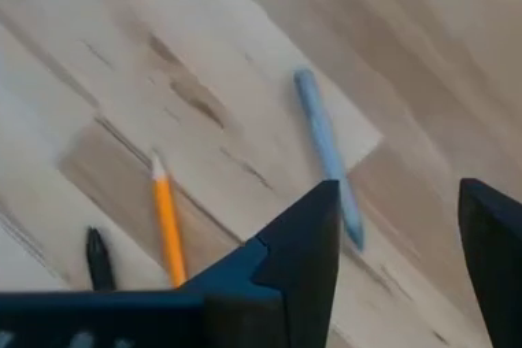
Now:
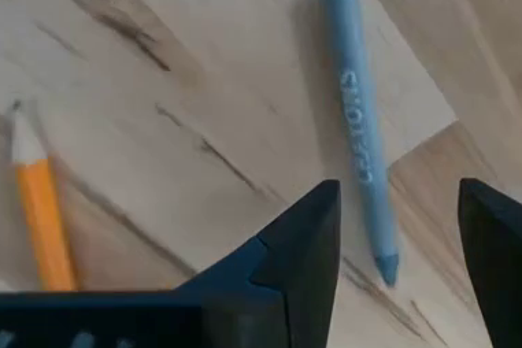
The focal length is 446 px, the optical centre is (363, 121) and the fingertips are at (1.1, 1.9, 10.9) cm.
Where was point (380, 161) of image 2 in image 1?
[337, 169]
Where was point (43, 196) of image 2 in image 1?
[165, 201]
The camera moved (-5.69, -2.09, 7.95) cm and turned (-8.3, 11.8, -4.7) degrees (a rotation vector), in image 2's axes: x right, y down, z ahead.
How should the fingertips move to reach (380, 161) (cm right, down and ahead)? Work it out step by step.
In image 1: (337, 169)
Lens distortion: small
Corrected for the turn = (337, 169) rotated by (8.3, -11.8, 4.7) degrees = (241, 98)
Parallax in x = 241 - 380 = -139 px
Pixels from centre = 241 - 363 = -122 px
Depth = (focal length * move right - pixels from centre * move ahead) / parallax = (446 * (-5.69) - (-122) * 7.95) / (-139) = (-2537.74 - (-969.9)) / (-139) = -1567.84 / (-139) = 11.3 cm
Right of the camera = (x - centre x) * depth / focal length = (380 - 363) * 11.3 / 446 = 0.4 cm
Down from the camera = (y - centre y) * depth / focal length = (161 - 121) * 11.3 / 446 = 1.0 cm
Offset = (right, down, depth) - fingertips = (0.4, 1.0, 11.3) - (1.1, 1.9, 10.9) = (-0.7, -0.9, 0.4) cm
Would the fingertips close on that exact spot? maybe
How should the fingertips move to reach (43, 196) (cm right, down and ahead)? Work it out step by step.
In image 1: (165, 201)
Lens distortion: small
Corrected for the turn = (165, 201) rotated by (8.3, -11.8, 4.7) degrees = (42, 119)
Parallax in y = 119 - 196 = -77 px
Pixels from centre = 119 - 121 = -2 px
Depth = (focal length * move down - pixels from centre * move ahead) / parallax = (446 * (-2.09) - (-2) * 7.95) / (-77) = (-932.14 - (-15.9)) / (-77) = -916.24 / (-77) = 11.9 cm
Right of the camera ≈ -8.7 cm
Down from the camera ≈ 2.0 cm
Offset = (right, down, depth) - fingertips = (-8.7, 2.0, 11.9) - (1.1, 1.9, 10.9) = (-9.8, 0.1, 1.0) cm
Would the fingertips close on that exact spot? no
